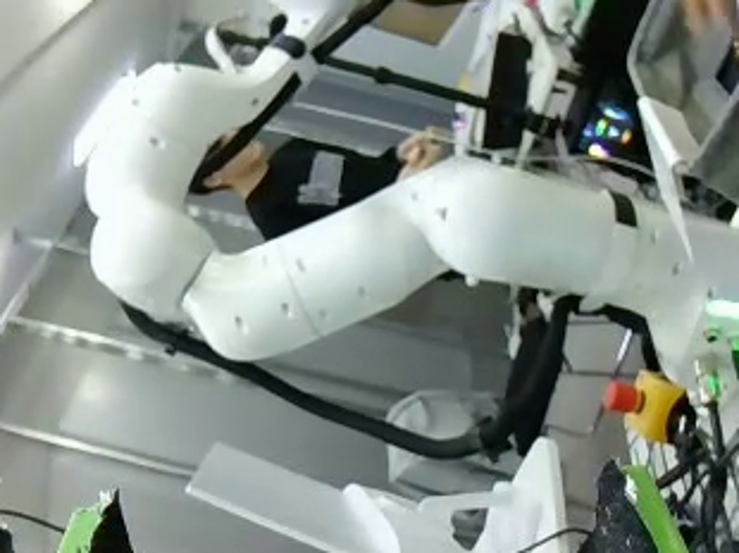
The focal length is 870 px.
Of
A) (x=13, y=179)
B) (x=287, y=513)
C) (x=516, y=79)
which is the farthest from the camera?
(x=13, y=179)

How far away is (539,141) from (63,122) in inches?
111.29

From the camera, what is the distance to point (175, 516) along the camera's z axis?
2934 millimetres

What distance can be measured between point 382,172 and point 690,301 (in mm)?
1622

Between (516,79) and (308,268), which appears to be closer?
(308,268)

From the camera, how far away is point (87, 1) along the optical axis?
12.158 feet

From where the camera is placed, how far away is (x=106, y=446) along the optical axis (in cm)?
303.7

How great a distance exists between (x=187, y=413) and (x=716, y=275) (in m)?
2.772

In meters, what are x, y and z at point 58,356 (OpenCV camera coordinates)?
(-1.247, 0.317, 3.312)

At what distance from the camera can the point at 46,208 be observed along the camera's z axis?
3826 mm

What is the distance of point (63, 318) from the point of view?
3490 millimetres

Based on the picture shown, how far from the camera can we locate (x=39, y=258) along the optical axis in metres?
3.678

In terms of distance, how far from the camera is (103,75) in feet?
13.732

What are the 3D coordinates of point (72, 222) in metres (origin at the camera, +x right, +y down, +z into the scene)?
(-1.423, -0.263, 3.989)

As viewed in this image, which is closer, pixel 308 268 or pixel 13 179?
pixel 308 268

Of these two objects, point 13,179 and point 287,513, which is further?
point 13,179

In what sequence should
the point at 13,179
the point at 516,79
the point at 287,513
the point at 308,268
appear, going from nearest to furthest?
the point at 308,268 < the point at 287,513 < the point at 516,79 < the point at 13,179

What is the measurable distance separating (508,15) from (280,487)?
112.0 centimetres

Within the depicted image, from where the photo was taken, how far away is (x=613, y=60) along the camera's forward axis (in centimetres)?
175.7

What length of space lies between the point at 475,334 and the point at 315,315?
3.372m

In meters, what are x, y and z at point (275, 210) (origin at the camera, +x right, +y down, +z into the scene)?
(-0.261, -0.183, 2.395)

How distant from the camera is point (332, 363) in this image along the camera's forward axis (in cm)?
373.2

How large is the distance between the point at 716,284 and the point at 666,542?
0.742m
